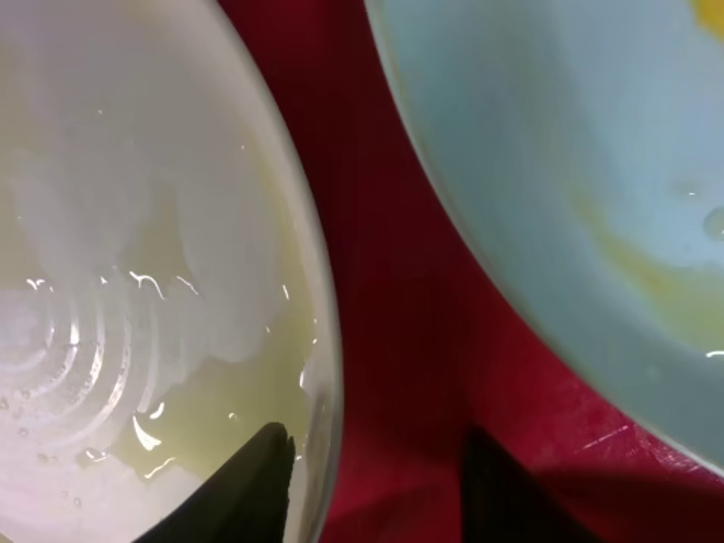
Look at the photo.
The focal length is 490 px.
In this photo, of pixel <297, 154> and pixel <712, 64>, the one closer to the camera is pixel <712, 64>.
Pixel <216, 506> appears at a camera distance of 6.3 cm.
Between pixel <311, 177> and pixel <12, 483>, the nearer to the camera turns out to be pixel <311, 177>.
Comparing pixel <617, 293> and pixel <134, 462>, the more distant object is pixel <134, 462>.
